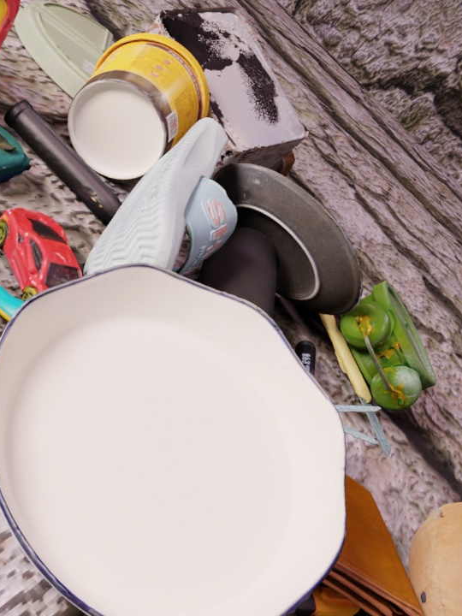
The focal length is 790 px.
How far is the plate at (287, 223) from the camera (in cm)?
72.7
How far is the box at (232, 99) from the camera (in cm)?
91.0
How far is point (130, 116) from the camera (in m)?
0.682
